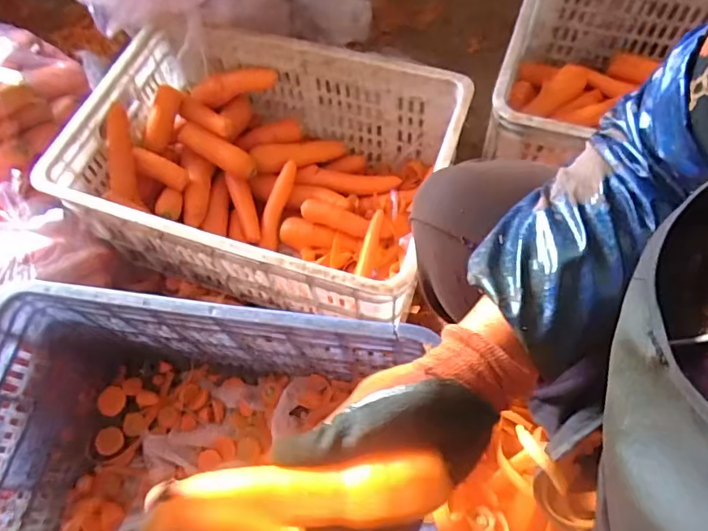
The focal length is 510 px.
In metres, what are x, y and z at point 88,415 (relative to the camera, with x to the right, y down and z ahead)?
(-0.403, 0.228, 0.776)

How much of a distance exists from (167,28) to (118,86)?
0.14 metres

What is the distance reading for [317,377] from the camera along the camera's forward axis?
751 millimetres

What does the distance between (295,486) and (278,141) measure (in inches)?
28.64

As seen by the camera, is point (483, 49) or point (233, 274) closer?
point (233, 274)

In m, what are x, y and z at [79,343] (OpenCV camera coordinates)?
(-0.390, 0.110, 0.724)

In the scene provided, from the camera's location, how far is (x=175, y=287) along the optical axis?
2.730 ft

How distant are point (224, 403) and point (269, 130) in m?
0.47

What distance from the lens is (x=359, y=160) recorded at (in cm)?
97.1

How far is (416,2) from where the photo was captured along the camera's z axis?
4.168ft

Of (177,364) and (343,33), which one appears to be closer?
(177,364)

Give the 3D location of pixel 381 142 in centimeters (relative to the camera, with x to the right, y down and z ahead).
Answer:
(4.9, -22.1, 91.6)

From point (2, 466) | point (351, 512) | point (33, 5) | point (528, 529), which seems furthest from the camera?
point (33, 5)

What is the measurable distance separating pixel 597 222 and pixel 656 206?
0.106ft

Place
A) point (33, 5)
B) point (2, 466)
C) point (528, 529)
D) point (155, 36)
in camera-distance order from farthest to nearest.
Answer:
point (33, 5)
point (155, 36)
point (2, 466)
point (528, 529)

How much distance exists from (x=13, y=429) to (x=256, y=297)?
1.145ft

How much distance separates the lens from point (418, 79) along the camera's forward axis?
75.5 centimetres

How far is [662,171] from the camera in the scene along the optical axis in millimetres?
298

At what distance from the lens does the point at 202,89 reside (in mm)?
865

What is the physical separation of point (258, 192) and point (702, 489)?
0.81m

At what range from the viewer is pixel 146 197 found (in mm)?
824

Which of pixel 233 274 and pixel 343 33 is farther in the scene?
pixel 343 33

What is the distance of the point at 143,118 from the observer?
2.848ft
